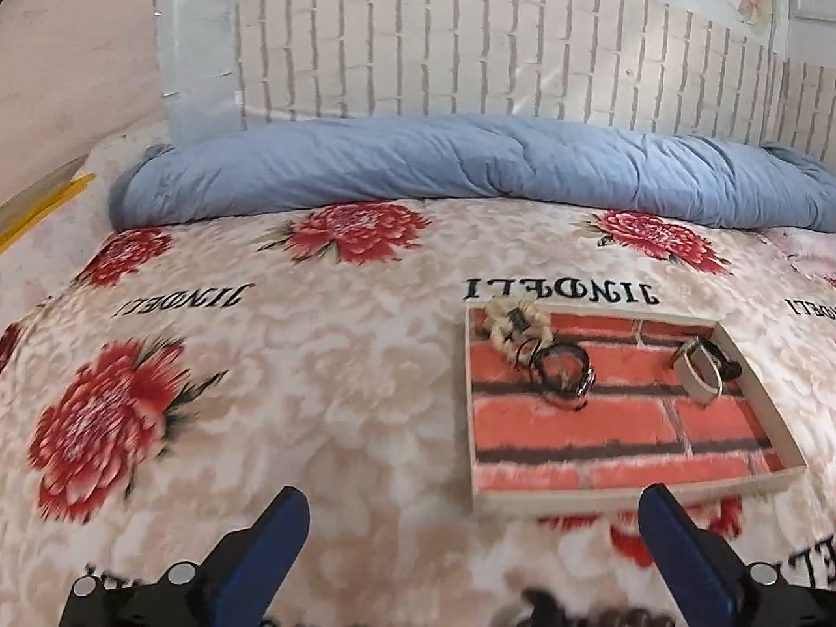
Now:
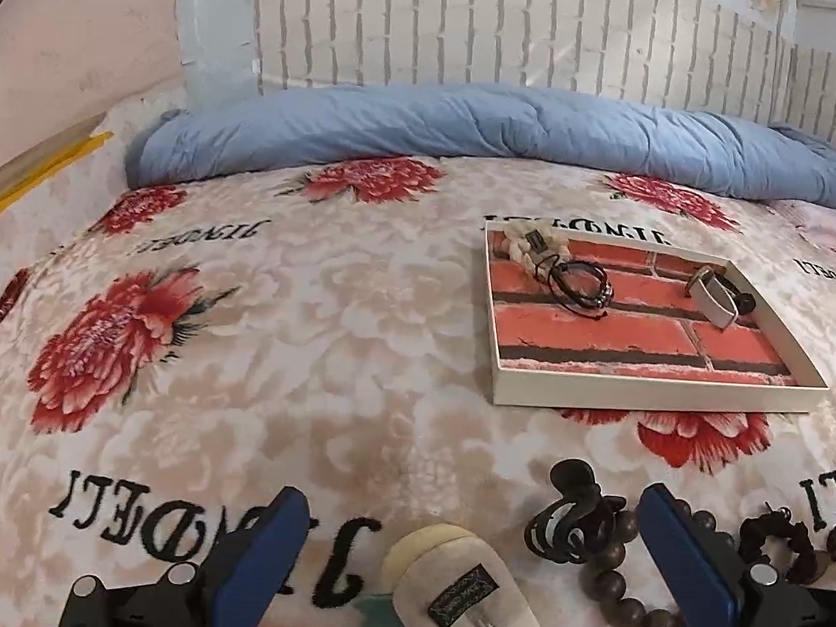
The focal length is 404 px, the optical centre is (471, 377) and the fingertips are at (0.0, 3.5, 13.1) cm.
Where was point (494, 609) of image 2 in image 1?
out of view
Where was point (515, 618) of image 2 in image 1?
out of view
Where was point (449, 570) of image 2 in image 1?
out of view
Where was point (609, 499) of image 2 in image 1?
[571, 619]
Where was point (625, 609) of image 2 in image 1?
out of view
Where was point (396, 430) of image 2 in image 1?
[381, 545]
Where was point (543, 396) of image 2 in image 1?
[518, 510]
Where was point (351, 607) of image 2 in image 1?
out of view
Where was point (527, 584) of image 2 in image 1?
out of view
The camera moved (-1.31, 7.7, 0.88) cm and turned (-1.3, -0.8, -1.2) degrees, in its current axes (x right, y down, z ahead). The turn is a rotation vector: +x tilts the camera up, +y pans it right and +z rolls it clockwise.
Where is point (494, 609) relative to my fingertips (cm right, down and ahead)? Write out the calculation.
In image 1: out of view, so can't triangulate
Estimated depth ≈ 16.1 cm
Right of the camera ≈ 1.1 cm
Down from the camera ≈ 10.5 cm
From the fingertips = (right, down, depth) - fingertips = (1.1, 10.5, 16.1) - (0.0, 3.5, 13.1) = (1.1, 7.0, 3.0) cm
Between the fingers? no
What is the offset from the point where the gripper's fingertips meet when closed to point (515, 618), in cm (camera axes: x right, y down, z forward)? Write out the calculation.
In image 1: out of view, so can't triangulate
Estimated depth ≈ 16.0 cm
Right of the camera ≈ 2.0 cm
Down from the camera ≈ 11.1 cm
From the fingertips = (right, down, depth) - fingertips = (2.0, 11.1, 16.0) - (0.0, 3.5, 13.1) = (2.0, 7.6, 2.9) cm
Between the fingers? no
